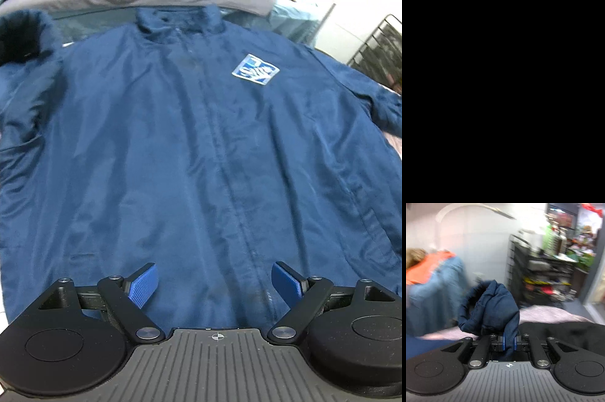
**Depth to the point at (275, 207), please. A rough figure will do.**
236 mm or so.

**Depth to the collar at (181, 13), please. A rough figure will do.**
373 mm or so.

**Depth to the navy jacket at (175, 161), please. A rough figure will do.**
232 mm or so.

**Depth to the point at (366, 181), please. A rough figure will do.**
253 mm or so.

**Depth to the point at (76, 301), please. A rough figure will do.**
75 mm or so.

